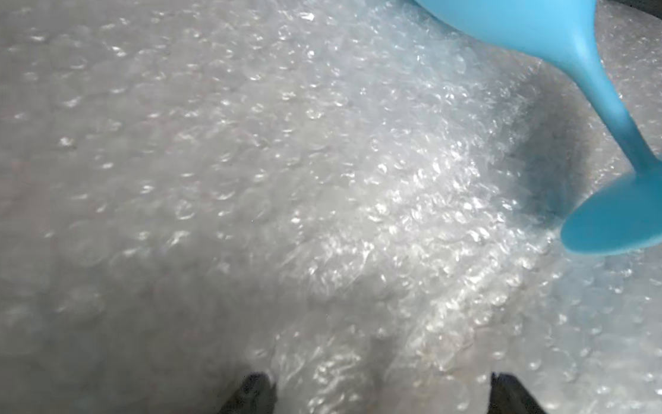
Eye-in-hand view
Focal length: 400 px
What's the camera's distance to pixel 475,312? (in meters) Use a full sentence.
In this image, the depth of pixel 475,312 is roughly 0.127 m.
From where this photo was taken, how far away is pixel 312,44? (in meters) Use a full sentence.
In camera coordinates, pixel 312,44 has a depth of 0.135 m.
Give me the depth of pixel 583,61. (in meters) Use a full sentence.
Along the camera's viewing axis, pixel 583,61 is 0.123 m out.
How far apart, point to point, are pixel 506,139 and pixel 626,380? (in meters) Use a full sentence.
The real-world distance between pixel 506,139 and pixel 626,380 is approximately 0.096 m.
